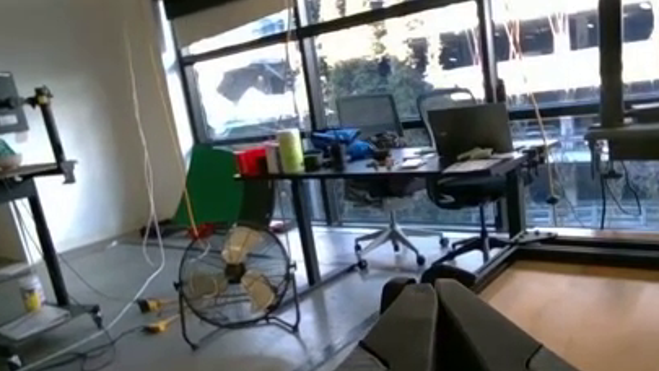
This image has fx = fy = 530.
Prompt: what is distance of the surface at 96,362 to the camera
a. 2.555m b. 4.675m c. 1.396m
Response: a

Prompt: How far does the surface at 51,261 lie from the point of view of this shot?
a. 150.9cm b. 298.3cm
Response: b

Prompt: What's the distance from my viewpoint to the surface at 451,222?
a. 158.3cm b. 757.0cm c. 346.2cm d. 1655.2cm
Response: c

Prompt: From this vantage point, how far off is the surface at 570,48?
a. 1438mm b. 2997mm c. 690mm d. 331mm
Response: b

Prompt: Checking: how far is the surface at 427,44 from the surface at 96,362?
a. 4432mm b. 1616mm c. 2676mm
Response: c

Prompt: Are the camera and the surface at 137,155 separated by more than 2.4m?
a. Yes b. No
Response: a

